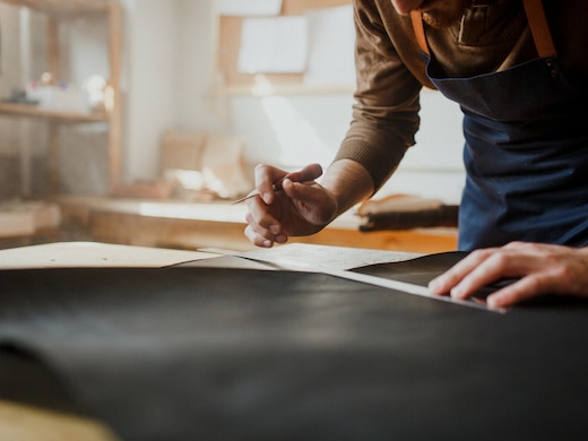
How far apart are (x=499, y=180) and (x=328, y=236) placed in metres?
1.15

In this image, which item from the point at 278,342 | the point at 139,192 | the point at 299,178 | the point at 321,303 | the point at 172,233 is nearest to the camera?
the point at 278,342

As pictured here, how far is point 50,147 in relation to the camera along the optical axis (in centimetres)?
335

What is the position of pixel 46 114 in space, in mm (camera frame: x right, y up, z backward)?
(-1183, 506, -2797)

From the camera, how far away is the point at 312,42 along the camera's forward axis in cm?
310

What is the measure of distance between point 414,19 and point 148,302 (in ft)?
2.51

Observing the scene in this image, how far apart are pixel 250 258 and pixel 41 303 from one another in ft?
1.42

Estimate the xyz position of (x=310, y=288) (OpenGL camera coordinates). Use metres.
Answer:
(0.02, -0.08, -0.70)

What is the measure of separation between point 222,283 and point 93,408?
0.36 metres

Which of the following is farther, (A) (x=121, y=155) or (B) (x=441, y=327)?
(A) (x=121, y=155)

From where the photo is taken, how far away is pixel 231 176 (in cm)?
313

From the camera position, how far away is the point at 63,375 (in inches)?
14.9

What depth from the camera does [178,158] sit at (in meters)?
3.36

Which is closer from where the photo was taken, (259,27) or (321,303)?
(321,303)

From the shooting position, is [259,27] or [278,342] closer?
[278,342]

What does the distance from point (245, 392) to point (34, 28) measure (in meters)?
3.62

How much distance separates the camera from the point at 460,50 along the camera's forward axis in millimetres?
1072

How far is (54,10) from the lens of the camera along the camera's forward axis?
3.15 metres

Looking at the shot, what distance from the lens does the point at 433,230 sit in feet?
7.27

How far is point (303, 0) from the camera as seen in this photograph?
309 centimetres

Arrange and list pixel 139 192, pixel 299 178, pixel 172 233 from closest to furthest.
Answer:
pixel 299 178 → pixel 172 233 → pixel 139 192

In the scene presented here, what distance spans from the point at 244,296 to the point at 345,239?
1.64 meters

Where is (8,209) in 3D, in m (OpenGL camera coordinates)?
(-1.31, 0.05, -2.69)
